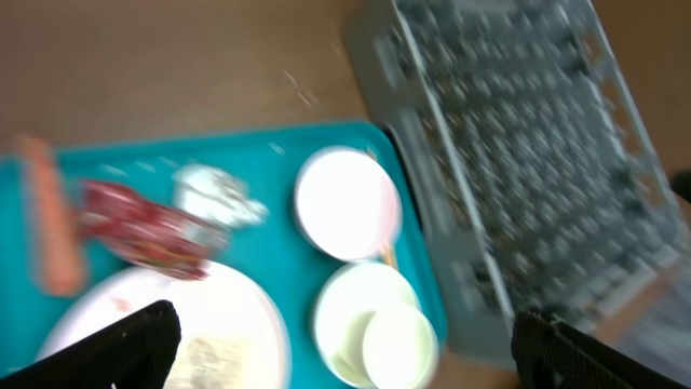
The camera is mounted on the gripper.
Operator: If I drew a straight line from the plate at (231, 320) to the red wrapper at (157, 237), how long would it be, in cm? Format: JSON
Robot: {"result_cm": 10.3}
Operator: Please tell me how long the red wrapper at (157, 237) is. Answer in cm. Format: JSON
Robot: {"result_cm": 11.0}
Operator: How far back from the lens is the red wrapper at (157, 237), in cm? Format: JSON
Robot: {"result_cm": 30.8}
